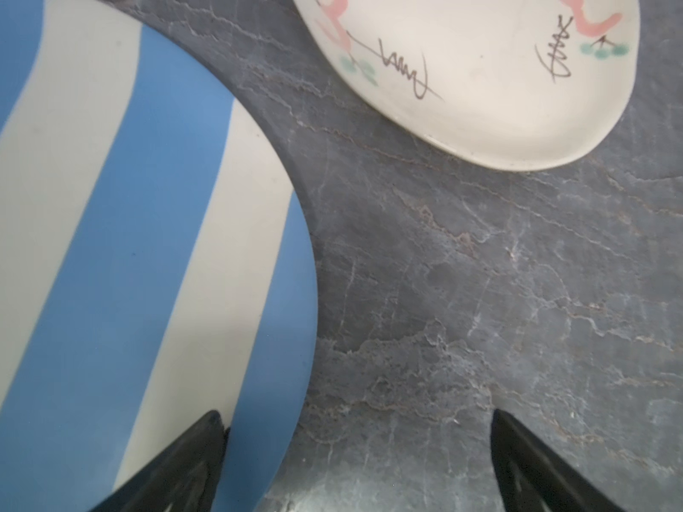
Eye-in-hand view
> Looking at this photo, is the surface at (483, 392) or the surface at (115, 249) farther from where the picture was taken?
surface at (483, 392)
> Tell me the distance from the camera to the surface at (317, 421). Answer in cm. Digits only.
11.1
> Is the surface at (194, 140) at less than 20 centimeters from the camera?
yes
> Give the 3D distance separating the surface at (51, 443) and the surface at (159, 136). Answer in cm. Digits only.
10.2
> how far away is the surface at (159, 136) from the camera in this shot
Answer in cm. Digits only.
11.4
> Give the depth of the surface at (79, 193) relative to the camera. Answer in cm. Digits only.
10.6
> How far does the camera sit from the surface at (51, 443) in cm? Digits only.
9.5
